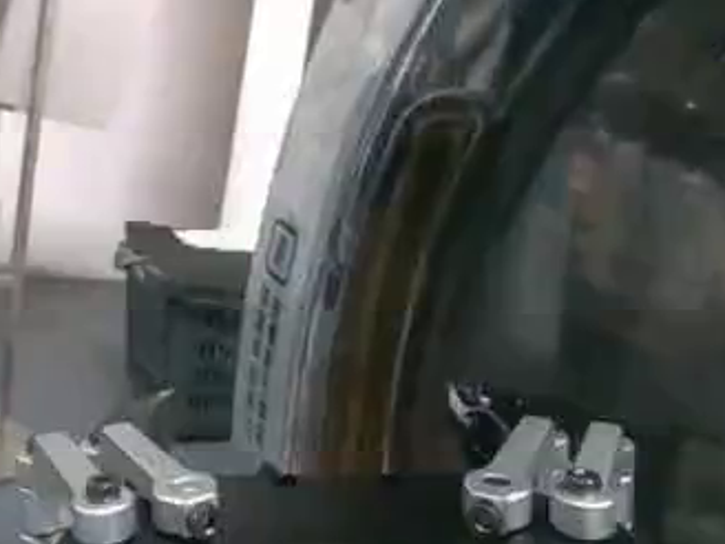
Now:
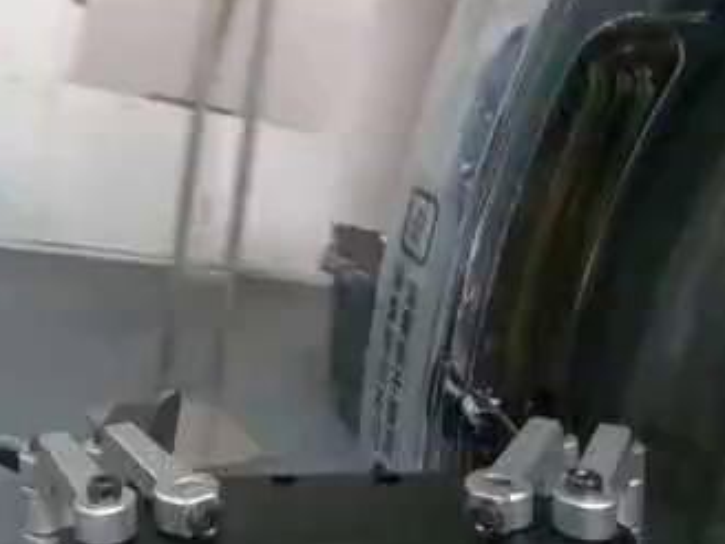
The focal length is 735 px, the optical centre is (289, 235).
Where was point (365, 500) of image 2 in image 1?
on the gripper
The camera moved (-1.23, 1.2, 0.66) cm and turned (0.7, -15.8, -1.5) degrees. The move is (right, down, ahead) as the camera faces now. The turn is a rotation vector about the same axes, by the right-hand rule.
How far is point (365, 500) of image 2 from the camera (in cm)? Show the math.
In image 1: it moves with the camera, so can't triangulate
Estimated depth ≈ 14.8 cm
